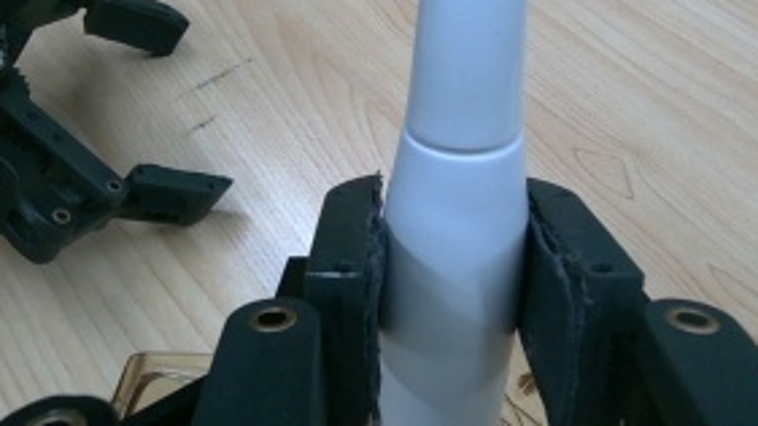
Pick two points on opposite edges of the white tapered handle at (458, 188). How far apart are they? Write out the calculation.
True size ≈ 2.0 cm
Endpoints: (390, 186), (525, 190)
Size in the image = sqrt((525 - 390)^2 + (190 - 186)^2) = 135 px
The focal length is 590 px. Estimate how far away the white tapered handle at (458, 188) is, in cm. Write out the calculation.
Depth = focal length * true size / size in the image = 590 * 2.0 / 135 = 8.7 cm
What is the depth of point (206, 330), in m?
0.21
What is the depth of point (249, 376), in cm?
6.1
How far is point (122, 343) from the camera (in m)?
0.21
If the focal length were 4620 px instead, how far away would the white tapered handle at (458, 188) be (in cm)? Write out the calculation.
Depth = focal length * true size / size in the image = 4620 * 2.0 / 135 = 68.4 cm
